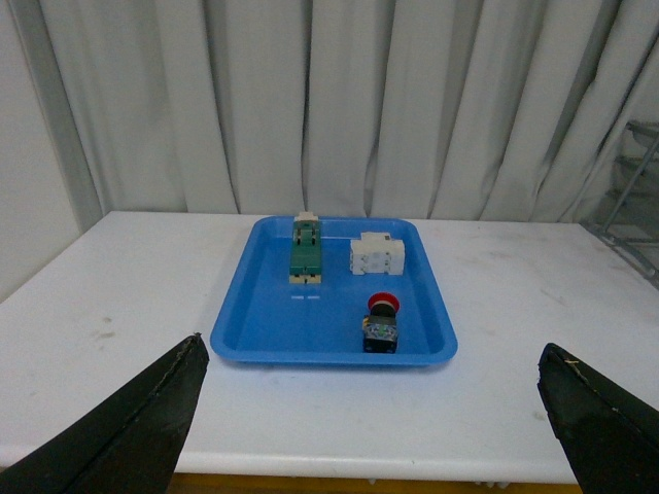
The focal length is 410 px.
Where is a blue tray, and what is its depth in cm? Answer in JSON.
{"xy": [273, 321], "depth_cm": 50.6}
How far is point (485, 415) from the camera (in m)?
0.396
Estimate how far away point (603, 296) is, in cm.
56.7
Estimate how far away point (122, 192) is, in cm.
74.0
